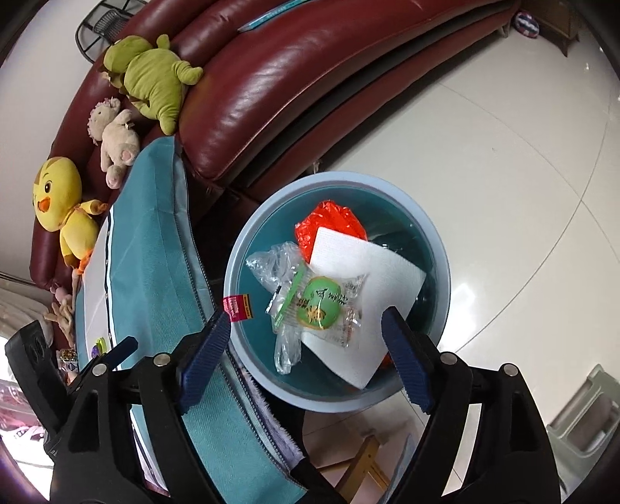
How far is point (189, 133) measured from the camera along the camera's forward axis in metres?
0.474

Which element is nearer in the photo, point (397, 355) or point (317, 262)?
point (397, 355)

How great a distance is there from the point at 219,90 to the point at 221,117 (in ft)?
0.344

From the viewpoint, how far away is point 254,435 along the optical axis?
0.180 metres

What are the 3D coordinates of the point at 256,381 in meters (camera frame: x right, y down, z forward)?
(-0.056, 0.145, 0.232)

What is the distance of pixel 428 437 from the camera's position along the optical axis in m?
0.041

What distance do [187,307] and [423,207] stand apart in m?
0.600

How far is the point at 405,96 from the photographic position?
0.686m

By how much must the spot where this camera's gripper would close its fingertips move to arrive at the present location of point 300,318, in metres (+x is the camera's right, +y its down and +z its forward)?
(-0.007, 0.030, 0.099)

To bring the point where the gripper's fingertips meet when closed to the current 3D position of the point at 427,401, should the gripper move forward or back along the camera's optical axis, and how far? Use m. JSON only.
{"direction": "back", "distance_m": 0.070}

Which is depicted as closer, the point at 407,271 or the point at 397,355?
the point at 397,355

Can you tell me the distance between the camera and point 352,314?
0.221m

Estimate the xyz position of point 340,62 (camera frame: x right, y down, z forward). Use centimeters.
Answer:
(7.3, -40.9, 39.9)

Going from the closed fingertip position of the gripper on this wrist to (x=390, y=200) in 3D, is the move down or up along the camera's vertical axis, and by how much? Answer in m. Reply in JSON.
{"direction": "up", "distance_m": 0.083}

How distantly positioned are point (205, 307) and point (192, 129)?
0.445 m

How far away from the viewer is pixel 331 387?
0.208 metres

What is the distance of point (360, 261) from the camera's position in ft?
0.806

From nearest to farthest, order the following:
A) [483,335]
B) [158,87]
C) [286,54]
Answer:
[286,54] < [483,335] < [158,87]

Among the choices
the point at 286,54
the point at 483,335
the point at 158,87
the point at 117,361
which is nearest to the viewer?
the point at 117,361

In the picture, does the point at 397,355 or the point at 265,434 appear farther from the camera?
the point at 265,434

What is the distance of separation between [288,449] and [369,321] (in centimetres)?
16.0

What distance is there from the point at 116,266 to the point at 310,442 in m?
0.717

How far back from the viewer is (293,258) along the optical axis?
278 millimetres

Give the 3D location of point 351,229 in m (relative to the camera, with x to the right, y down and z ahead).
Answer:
(0.049, -0.023, 0.258)

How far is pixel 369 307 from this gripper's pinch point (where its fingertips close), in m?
0.112

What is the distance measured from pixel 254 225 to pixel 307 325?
0.413ft

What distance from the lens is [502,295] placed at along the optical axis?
1.430ft
